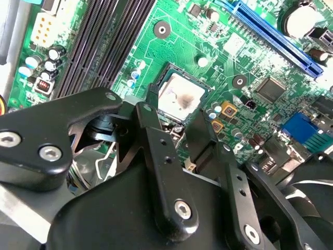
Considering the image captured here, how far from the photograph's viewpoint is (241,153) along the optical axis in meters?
0.21

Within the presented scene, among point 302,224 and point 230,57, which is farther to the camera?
point 230,57

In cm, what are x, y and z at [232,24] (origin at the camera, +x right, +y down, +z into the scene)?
(4.8, -7.1, 14.6)

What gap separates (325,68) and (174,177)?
16.9cm

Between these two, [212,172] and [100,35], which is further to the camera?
[100,35]

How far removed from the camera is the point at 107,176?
181mm

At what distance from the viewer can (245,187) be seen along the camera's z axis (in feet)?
0.30

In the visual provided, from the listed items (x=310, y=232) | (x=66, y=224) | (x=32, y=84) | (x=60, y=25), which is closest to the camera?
(x=66, y=224)

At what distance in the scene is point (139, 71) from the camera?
0.522ft

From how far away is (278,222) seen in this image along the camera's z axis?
0.307 feet

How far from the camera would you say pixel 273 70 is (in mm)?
165

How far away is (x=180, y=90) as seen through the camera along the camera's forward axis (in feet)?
0.54

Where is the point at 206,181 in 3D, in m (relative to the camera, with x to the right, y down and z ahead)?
(0.018, 0.026, 0.091)

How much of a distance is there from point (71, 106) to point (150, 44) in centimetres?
8.7

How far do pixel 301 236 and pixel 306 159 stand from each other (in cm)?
8.2

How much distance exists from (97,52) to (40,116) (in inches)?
3.52

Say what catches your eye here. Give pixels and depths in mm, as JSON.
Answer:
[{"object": "cpu", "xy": [179, 96], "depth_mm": 166}]

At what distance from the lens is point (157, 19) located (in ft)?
0.47
